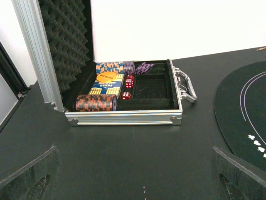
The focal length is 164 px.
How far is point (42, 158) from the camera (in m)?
0.08
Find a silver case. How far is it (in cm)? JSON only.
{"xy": [125, 118], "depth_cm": 28.7}
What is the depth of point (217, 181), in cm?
8.8
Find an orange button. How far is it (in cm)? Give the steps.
Location: (106, 76)
Edge pixels: (96, 77), (116, 77)
Span in the image = 116 − 96 = 20 px
Actual span ≈ 4.8 cm
Distance = focal length × actual span / span in the image = 164 × 4.8 / 20 = 39.4 cm
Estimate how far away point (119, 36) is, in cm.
43.3
